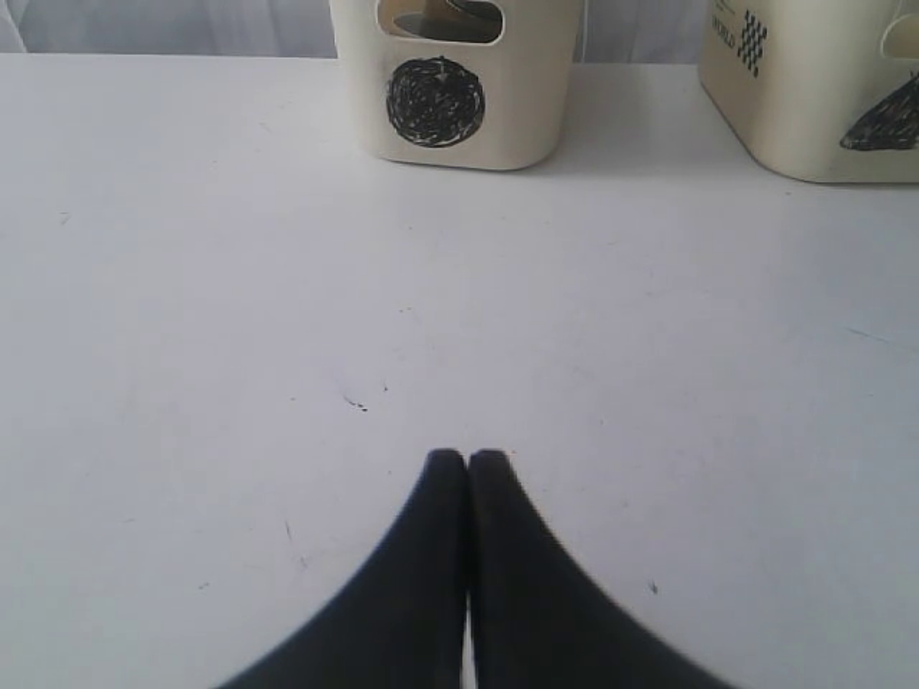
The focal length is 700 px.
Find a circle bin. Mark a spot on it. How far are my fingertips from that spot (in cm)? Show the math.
Where the fingertips would meet: at (466, 501), depth ≈ 12.0 cm
Circle bin: at (457, 82), depth ≈ 45.2 cm
Ahead = object depth - fingertip depth = 45.2 - 12.0 = 33.2 cm
Right of the fingertips ≈ -0.1 cm
Down from the fingertips ≈ -17.9 cm
Total distance = sqrt(ahead^2 + right^2 + down^2) = sqrt(33.2^2 + (-0.1)^2 + (-17.9)^2) = 37.7 cm
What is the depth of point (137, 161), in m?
0.514
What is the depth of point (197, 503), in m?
0.283
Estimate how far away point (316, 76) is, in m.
0.641
